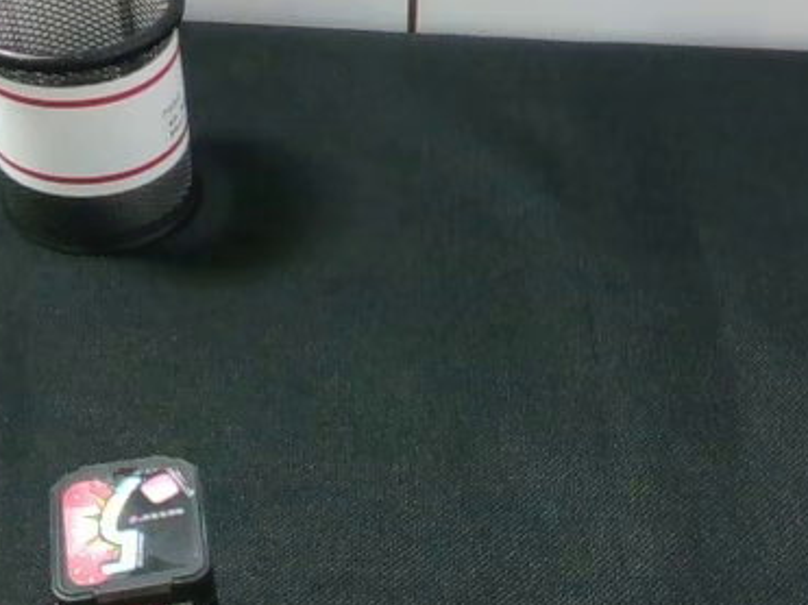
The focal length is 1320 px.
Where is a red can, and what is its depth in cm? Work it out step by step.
Location: (131, 571)
Edges: (57, 604), (212, 582)
Size in the image = sqrt((212 - 57)**2 + (604 - 582)**2) = 157 px
Physical size ~ 4.0 cm
Depth = focal length * physical size / size in the image = 1320 * 4.0 / 157 = 33.6 cm
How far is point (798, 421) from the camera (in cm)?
50.0
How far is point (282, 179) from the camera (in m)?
0.583
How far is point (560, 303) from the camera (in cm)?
53.7
